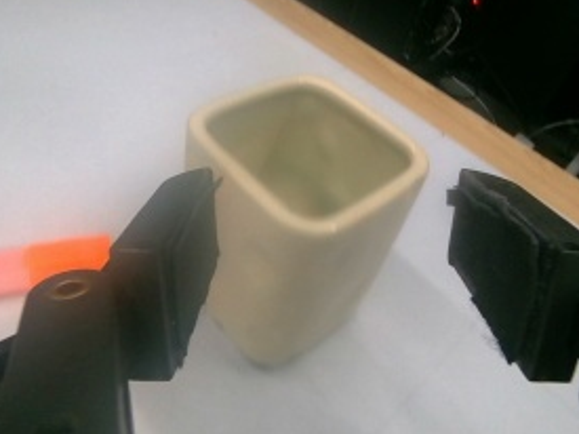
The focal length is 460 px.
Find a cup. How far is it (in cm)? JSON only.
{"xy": [306, 222], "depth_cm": 15.3}
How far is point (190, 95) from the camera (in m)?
0.375
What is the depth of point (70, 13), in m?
0.427
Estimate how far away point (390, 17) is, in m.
1.526
